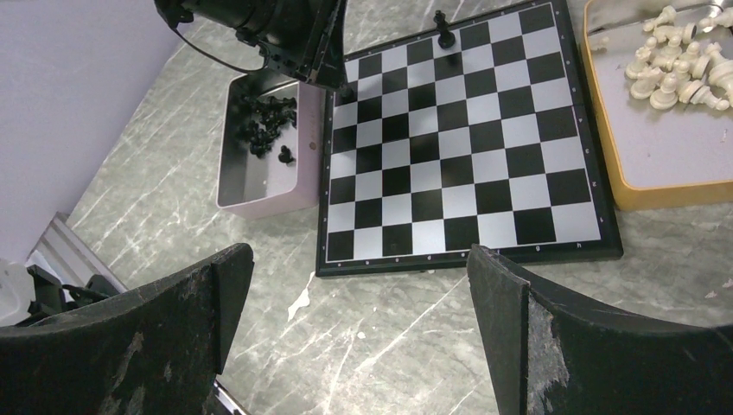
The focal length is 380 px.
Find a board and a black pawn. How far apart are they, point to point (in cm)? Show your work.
Board: at (464, 160), depth ≈ 37.1 cm
Black pawn: at (446, 41), depth ≈ 41.9 cm
Gap across the image ≈ 14.0 cm
Depth gap = 41.9 − 37.1 = 4.8 cm
Total distance = √(gap across the image² + depth gap²) = √(14.0² + 4.8²) = 14.8 cm
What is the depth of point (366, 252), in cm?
38.1
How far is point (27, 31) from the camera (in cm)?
54.2
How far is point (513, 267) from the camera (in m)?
0.11
